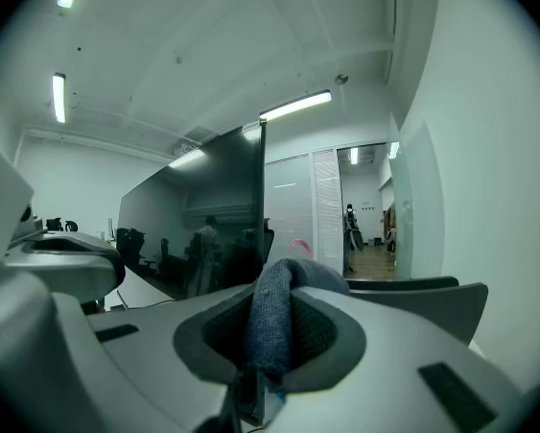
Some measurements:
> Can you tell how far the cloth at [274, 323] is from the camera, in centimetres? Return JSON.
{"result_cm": 7.9}
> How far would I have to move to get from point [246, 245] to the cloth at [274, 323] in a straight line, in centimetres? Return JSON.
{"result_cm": 6.7}
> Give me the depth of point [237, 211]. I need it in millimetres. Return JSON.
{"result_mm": 132}
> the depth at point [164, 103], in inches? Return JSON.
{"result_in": 83.5}
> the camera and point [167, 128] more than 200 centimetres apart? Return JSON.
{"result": true}
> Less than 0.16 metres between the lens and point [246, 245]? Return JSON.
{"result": true}
